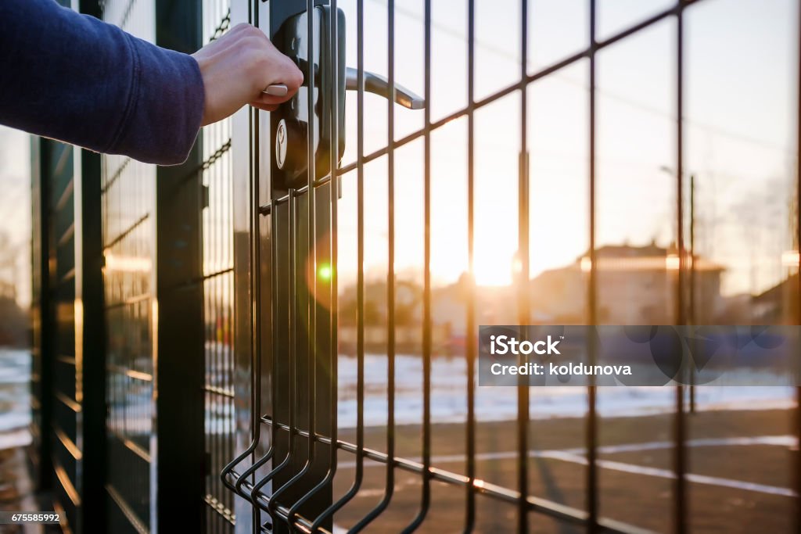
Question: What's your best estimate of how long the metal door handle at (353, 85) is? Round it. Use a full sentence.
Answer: Physically, the metal door handle at (353, 85) is about 5 inches in length.

